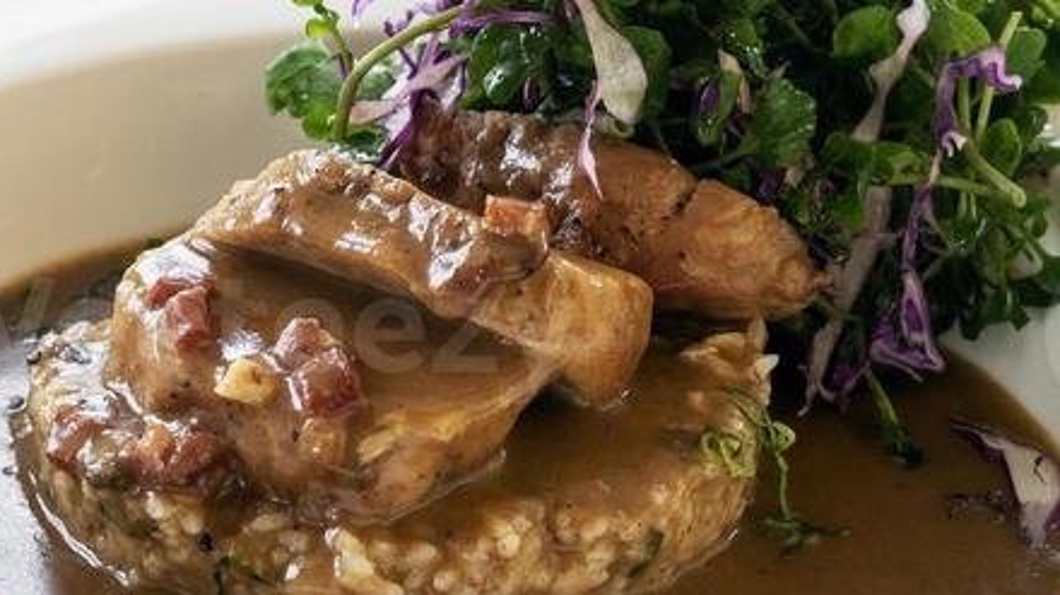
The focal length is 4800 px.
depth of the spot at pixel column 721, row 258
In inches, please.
Looks like 29.0 inches.
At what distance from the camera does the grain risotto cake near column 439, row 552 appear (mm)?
Depth: 695 millimetres.
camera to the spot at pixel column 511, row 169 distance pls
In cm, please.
Estimated at 74.9 centimetres.
